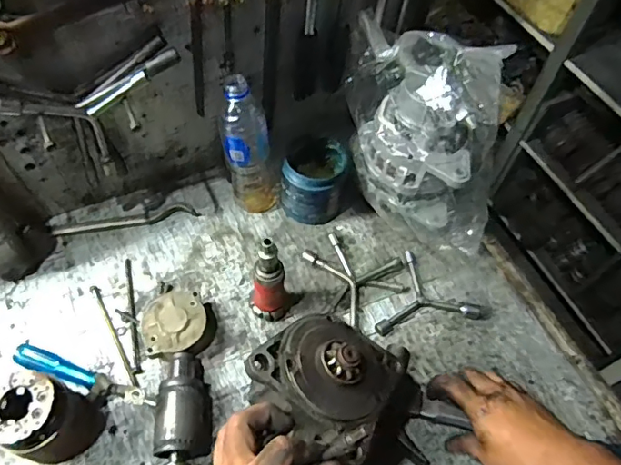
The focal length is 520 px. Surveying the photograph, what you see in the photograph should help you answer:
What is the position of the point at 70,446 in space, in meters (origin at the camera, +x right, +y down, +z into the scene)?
(-0.262, 0.234, 0.560)

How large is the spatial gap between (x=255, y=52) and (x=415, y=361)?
1.447ft

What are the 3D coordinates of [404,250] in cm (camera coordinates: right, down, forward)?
(13.5, 2.6, 75.4)

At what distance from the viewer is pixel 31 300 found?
0.68 metres

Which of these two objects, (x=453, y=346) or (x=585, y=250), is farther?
(x=585, y=250)

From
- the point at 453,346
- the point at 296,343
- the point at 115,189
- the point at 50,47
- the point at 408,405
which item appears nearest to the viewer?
the point at 296,343

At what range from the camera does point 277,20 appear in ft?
2.03

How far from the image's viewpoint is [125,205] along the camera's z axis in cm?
76.9

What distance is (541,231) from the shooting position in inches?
67.66

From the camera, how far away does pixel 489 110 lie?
568 mm

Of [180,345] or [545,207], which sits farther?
[545,207]

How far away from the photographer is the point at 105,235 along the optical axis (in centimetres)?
73.7

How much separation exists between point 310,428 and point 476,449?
0.714ft

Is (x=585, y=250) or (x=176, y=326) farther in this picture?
(x=585, y=250)

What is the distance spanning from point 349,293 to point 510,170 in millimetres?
1234

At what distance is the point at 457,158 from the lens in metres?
0.65

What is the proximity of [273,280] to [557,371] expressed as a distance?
0.39 metres

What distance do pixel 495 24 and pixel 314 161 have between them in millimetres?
1087

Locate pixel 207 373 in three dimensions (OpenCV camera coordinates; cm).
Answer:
(-12.8, 17.6, 64.3)

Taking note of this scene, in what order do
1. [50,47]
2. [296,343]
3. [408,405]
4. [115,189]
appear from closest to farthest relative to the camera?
[296,343]
[50,47]
[408,405]
[115,189]

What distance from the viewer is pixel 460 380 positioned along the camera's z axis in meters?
0.58

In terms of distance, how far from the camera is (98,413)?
1.983 ft

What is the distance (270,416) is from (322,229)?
0.38 meters
